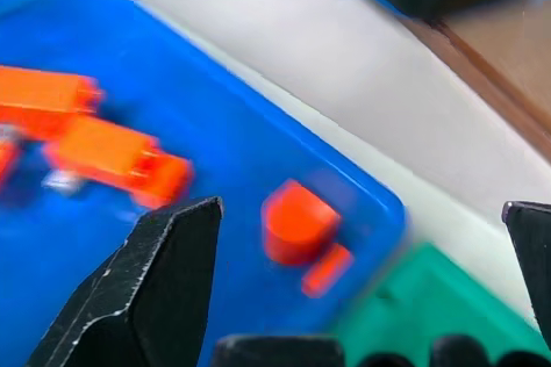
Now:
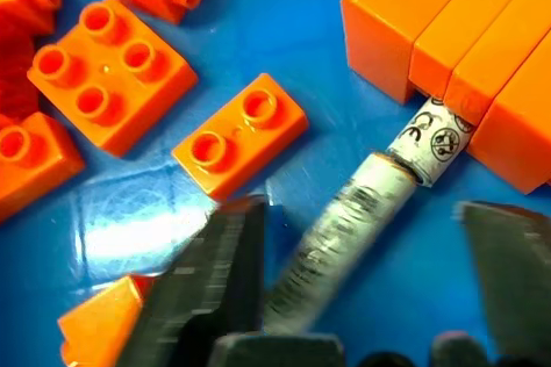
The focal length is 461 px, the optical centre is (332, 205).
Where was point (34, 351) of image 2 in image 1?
out of view
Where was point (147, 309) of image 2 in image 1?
on the gripper
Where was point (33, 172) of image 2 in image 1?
out of view
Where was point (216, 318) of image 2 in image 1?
on the gripper
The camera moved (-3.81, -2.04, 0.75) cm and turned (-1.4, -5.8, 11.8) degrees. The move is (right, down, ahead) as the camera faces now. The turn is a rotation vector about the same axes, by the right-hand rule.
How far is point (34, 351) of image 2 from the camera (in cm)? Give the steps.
Same point in image 1: out of view, so can't triangulate
Depth ≈ 11.4 cm
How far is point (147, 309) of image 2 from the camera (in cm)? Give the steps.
Same point in image 1: it moves with the camera, so can't triangulate
Depth ≈ 6.7 cm
